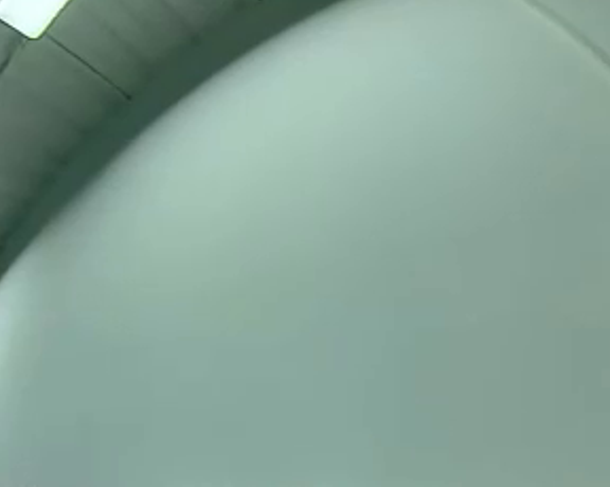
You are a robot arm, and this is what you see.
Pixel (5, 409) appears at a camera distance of 926 mm.
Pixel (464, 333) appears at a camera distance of 387 mm.
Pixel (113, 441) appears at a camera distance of 559 mm.
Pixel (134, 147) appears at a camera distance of 1109 mm.
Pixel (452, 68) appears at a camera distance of 597 mm.
